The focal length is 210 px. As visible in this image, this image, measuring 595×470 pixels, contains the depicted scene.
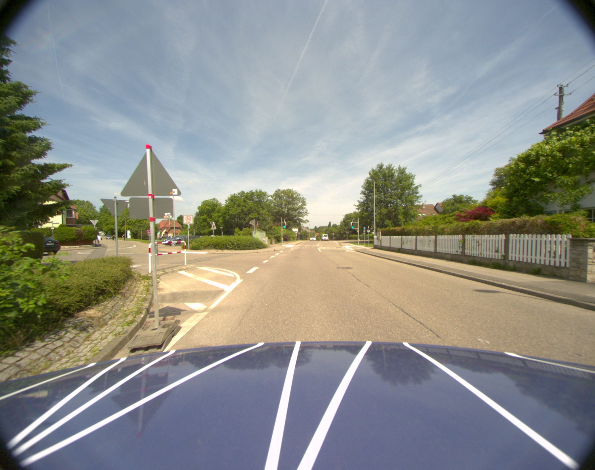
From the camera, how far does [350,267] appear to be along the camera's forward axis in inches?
446

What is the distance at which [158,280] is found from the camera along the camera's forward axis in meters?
8.16

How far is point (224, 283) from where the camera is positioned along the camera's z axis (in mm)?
7554

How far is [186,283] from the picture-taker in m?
7.70

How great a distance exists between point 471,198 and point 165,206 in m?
66.5

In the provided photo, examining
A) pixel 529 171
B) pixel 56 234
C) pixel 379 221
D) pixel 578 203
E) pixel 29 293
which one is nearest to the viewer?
pixel 29 293

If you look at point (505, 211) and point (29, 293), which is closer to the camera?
point (29, 293)

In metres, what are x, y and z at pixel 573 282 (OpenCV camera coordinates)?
(8.10, 1.34, 6.15)

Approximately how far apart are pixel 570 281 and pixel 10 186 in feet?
57.8

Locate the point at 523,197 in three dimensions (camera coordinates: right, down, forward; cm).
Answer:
(1198, -211, 1112)

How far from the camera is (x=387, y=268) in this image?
1088cm

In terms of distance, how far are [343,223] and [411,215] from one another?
1437 inches

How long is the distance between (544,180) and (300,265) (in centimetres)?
1264

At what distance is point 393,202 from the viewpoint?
39573 mm

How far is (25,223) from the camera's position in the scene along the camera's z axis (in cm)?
752

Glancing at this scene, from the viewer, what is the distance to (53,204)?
781cm

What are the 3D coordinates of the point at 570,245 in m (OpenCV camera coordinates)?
(8.14, 0.24, 6.27)

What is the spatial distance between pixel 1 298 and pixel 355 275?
28.8ft

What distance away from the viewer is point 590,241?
6.63 meters

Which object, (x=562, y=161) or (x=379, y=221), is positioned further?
(x=379, y=221)

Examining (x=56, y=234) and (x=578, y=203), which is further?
(x=56, y=234)

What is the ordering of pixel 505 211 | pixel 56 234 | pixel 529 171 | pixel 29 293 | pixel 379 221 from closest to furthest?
1. pixel 29 293
2. pixel 529 171
3. pixel 505 211
4. pixel 56 234
5. pixel 379 221

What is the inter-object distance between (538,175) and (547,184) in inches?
29.3
